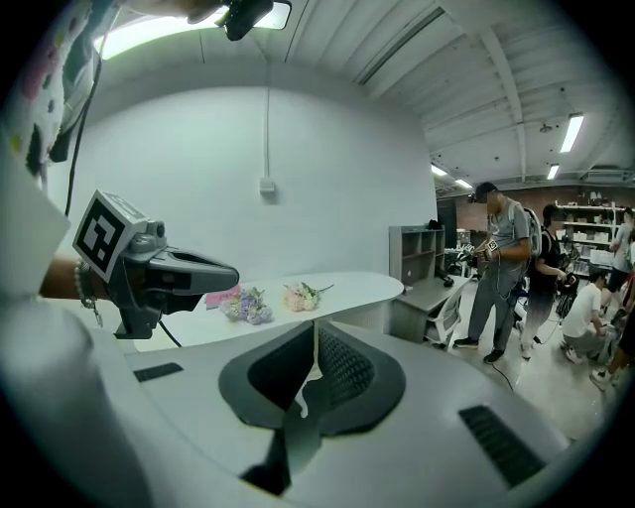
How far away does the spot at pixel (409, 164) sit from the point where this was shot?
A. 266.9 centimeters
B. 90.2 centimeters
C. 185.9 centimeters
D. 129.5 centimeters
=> D
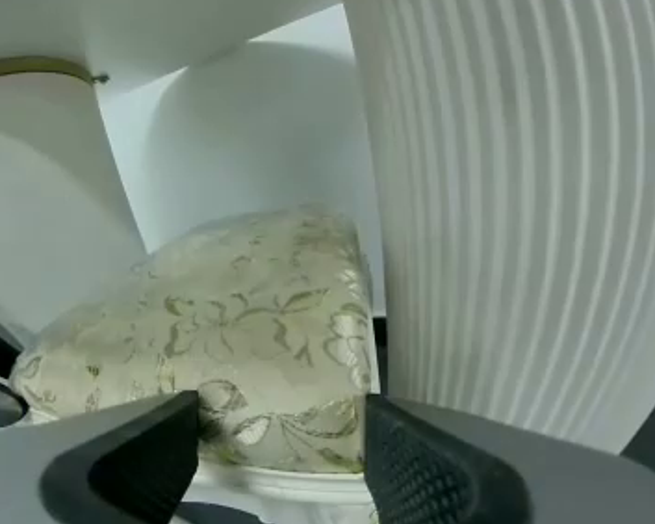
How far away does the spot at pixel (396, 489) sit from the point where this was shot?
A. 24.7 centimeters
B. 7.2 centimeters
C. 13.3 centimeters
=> B
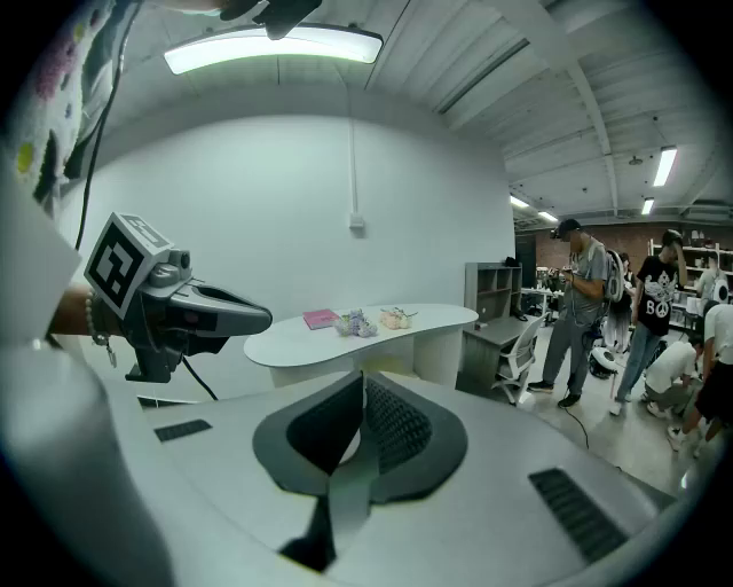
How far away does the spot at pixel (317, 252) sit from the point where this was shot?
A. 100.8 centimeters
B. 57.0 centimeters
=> A
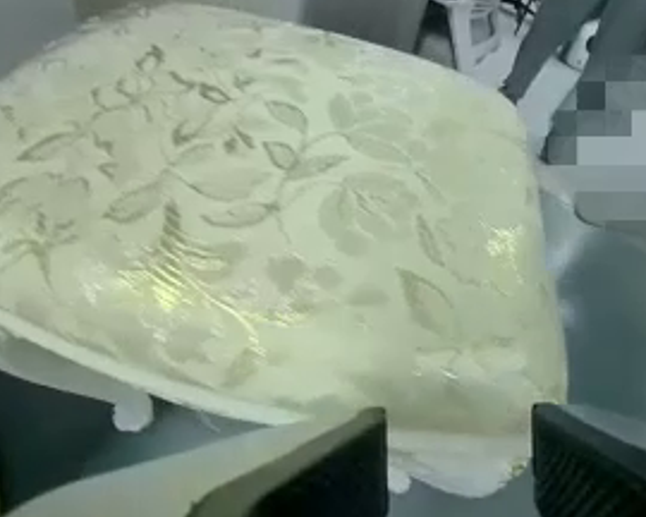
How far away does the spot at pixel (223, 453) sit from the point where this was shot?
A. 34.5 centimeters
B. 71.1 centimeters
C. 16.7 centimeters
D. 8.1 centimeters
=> D
